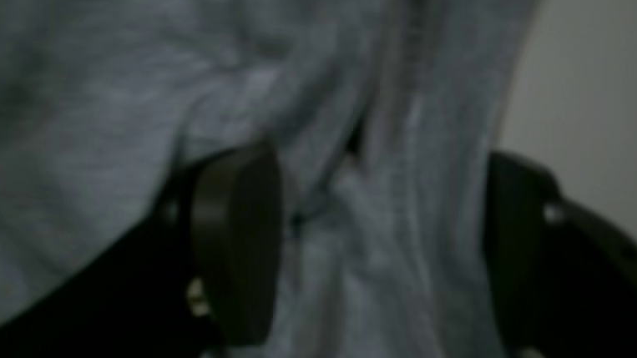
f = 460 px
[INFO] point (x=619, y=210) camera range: 0.11 m
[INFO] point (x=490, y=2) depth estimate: 0.11 m
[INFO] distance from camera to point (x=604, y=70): 0.10 m
